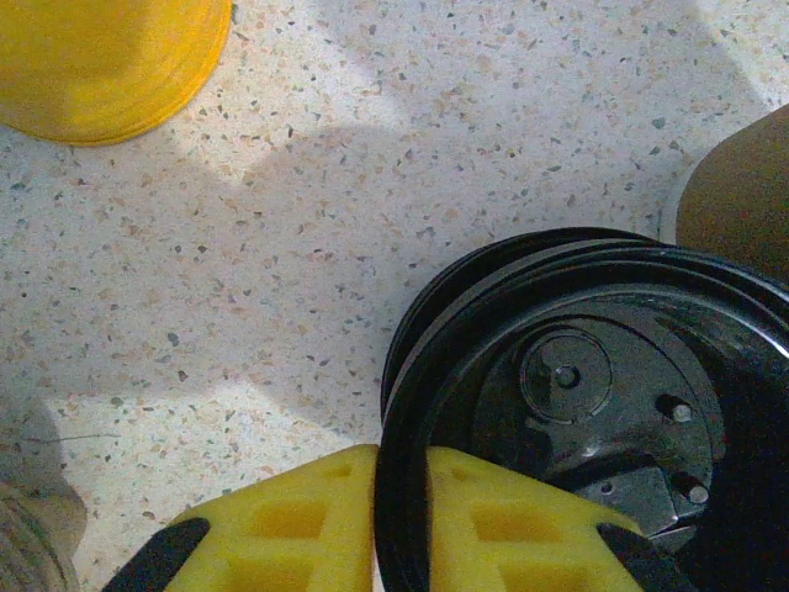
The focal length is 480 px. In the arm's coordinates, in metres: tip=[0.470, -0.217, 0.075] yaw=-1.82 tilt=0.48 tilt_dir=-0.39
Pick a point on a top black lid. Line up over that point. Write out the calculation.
Top black lid: at (580, 407)
Going straight down, the gripper lands at: (400, 471)
Offset right in the picture: about 0.036 m
Offset up in the picture: about 0.011 m
Picture right, in the arm's axes = (cos(yaw), sin(yaw)) = (cos(-1.82), sin(-1.82)) = (-0.247, -0.969)
Picture up, in the arm's axes = (-sin(yaw), cos(yaw)) = (0.969, -0.247)
Move = offset right * picture right + offset up * picture up = 0.036 * (-0.247, -0.969) + 0.011 * (0.969, -0.247) = (0.002, -0.038) m
Goal = tip + move = (0.470, -0.217) + (0.002, -0.038) = (0.472, -0.255) m
Length of the move = sqrt(0.002^2 + (-0.038)^2) = 0.038 m
Already lined up (within 0.02 m)? 0.038 >= 0.02, so no
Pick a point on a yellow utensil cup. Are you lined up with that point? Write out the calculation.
Yellow utensil cup: at (105, 56)
Going straight down, the gripper lands at: (400, 471)
Offset right in the picture: about -0.068 m
Offset up in the picture: about 0.090 m
Picture right, in the arm's axes = (cos(yaw), sin(yaw)) = (cos(-1.82), sin(-1.82)) = (-0.247, -0.969)
Picture up, in the arm's axes = (-sin(yaw), cos(yaw)) = (0.969, -0.247)
Move = offset right * picture right + offset up * picture up = -0.068 * (-0.247, -0.969) + 0.090 * (0.969, -0.247) = (0.104, 0.044) m
Goal = tip + move = (0.470, -0.217) + (0.104, 0.044) = (0.574, -0.173) m
Length of the move = sqrt(0.104^2 + 0.044^2) = 0.113 m
Lined up (within 0.02 m)? 0.113 >= 0.02, so no
